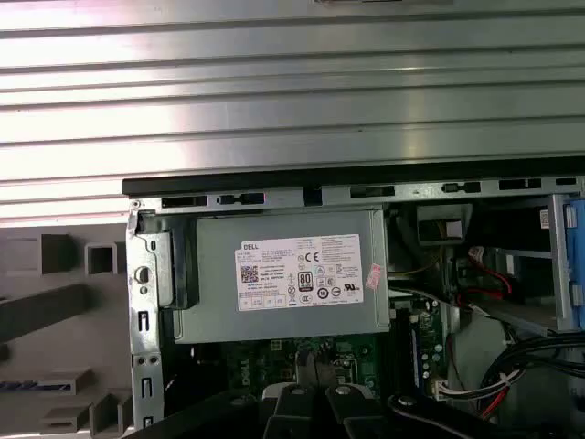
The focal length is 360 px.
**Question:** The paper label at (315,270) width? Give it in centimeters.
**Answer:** Close to 4.2 centimeters.

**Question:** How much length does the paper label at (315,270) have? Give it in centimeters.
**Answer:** 7.7 centimeters.

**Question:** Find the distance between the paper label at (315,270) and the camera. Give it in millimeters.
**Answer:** Approximately 224 millimeters.

